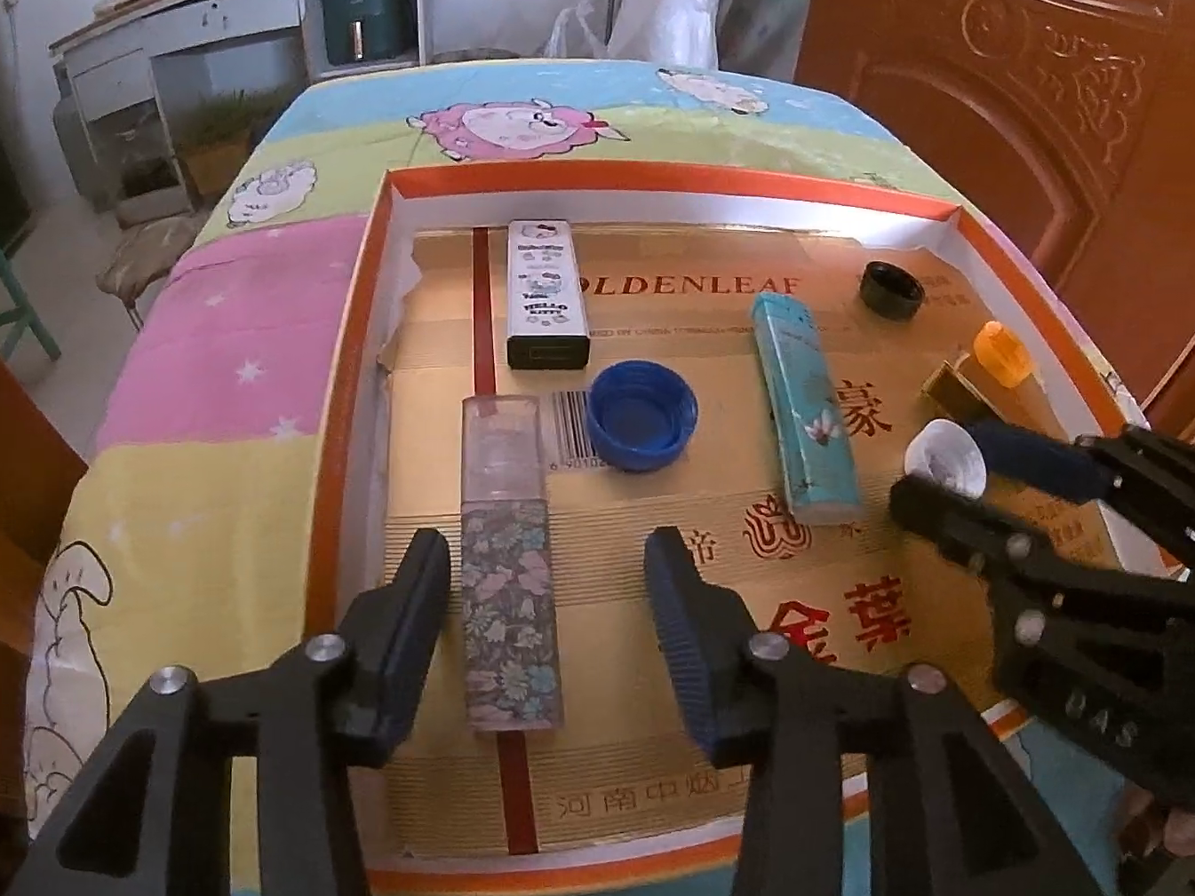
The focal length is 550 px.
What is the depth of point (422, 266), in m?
0.207
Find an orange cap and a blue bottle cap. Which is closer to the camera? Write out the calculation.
Orange cap: at (1002, 355), depth ≈ 17.6 cm
Blue bottle cap: at (642, 411), depth ≈ 15.3 cm
Depths: 15.3 < 17.6
Answer: blue bottle cap
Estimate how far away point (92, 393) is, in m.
0.975
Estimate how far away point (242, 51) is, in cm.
129.9
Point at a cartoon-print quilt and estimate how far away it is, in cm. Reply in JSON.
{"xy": [183, 548], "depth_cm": 12.6}
